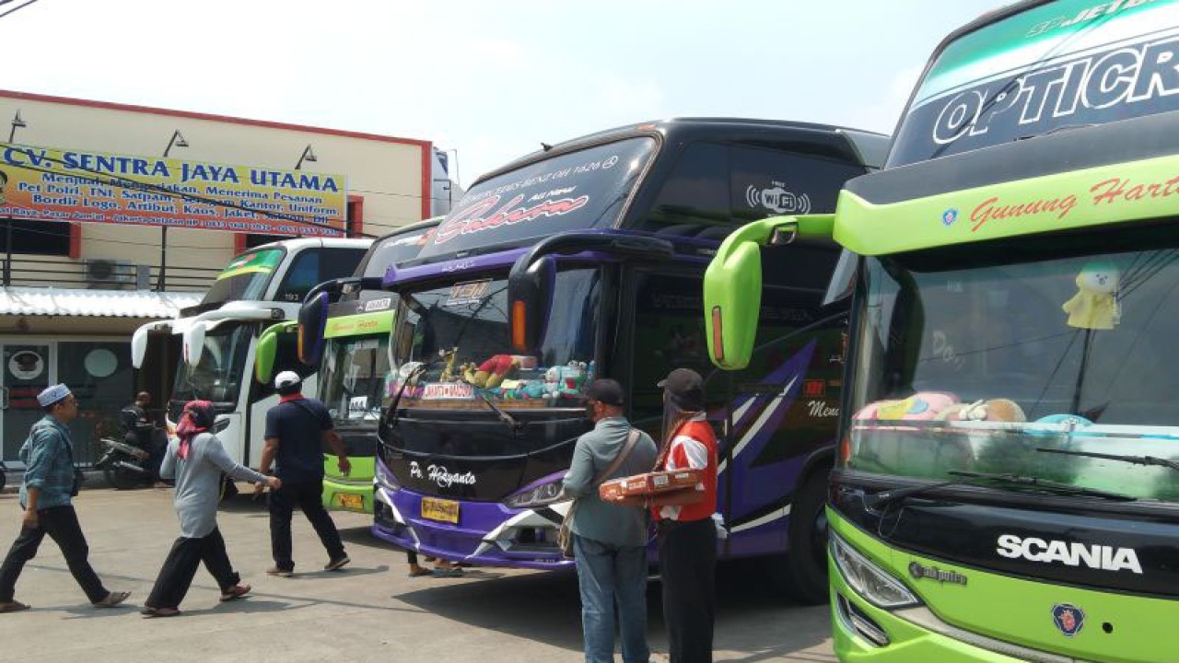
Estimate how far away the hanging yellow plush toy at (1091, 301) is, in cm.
403.9
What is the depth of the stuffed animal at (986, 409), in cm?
421.5
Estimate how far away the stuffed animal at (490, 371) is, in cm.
756.6
